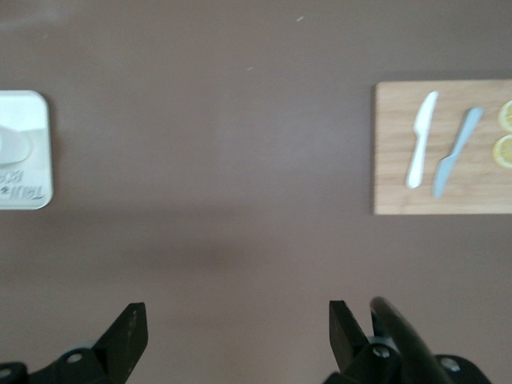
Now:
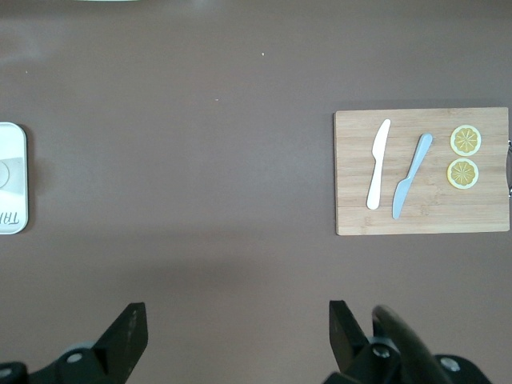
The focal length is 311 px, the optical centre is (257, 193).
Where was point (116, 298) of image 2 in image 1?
[144, 275]
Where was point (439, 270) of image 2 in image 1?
[478, 252]
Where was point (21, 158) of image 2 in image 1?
[43, 129]
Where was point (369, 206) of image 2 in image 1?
[409, 184]
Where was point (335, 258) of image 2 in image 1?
[371, 237]
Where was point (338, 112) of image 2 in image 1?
[380, 83]
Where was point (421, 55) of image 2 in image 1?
[474, 20]
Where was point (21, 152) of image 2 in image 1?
[43, 123]
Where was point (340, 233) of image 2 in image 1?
[377, 212]
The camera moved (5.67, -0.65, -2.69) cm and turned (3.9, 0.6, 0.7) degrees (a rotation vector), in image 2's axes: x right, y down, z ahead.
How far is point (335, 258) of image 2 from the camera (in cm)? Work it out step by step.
In image 1: (371, 237)
Lens distortion: small
Without the rotation = (371, 237) rotated by (-3.9, -0.6, -0.7) degrees = (369, 257)
Shift in x = 369 − 335 = 34 px
Pixels from centre = 369 − 257 = 112 px
Depth = (focal length × move right − pixels from centre × move ahead) / shift = (311 × 5.67 − 112 × (-2.69)) / 34 = (1763.37 − (-301.28)) / 34 = 2064.65 / 34 = 60.7 cm
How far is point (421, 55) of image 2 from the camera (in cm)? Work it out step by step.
In image 1: (474, 20)
Lens distortion: small
Without the rotation = (474, 20) rotated by (-3.9, -0.6, -0.7) degrees = (460, 45)
Shift in x = 460 − 421 = 39 px
Pixels from centre = 460 − 257 = 203 px
Depth = (focal length × move right − pixels from centre × move ahead) / shift = (311 × 5.67 − 203 × (-2.69)) / 39 = (1763.37 − (-546.07)) / 39 = 2309.44 / 39 = 59.2 cm
